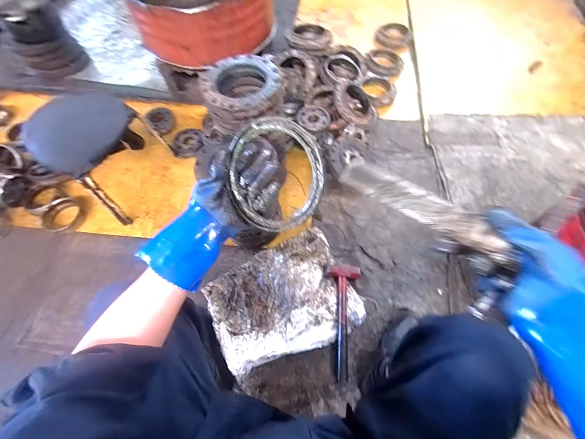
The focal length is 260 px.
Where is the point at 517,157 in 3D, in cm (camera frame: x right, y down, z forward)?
(88.6, -24.3, 101.8)

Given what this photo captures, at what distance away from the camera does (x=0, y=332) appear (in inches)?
31.89

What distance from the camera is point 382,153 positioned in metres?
1.077

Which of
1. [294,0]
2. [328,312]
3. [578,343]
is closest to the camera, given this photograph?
[578,343]

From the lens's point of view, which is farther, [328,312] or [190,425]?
[328,312]

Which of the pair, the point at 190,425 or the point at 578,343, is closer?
the point at 578,343

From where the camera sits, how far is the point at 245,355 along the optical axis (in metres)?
0.700

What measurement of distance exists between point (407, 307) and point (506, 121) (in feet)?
3.173

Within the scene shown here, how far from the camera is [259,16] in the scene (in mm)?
949

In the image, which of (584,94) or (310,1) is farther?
(310,1)

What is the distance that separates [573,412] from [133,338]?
459 millimetres

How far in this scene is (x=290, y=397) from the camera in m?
0.698

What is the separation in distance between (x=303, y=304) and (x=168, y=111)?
3.084ft

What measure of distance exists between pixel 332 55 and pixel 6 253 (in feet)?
4.919

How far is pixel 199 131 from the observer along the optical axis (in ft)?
3.539

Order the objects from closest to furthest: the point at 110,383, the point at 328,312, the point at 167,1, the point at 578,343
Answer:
the point at 578,343, the point at 110,383, the point at 328,312, the point at 167,1

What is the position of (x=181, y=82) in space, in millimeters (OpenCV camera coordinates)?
(-453, -562, 1068)

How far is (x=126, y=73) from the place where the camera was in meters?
1.251

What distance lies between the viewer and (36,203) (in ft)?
3.258

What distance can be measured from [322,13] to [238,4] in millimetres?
911

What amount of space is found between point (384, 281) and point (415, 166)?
50.2cm

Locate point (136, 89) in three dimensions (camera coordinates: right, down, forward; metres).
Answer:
(-0.715, -0.595, 1.195)

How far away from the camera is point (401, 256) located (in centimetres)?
87.4
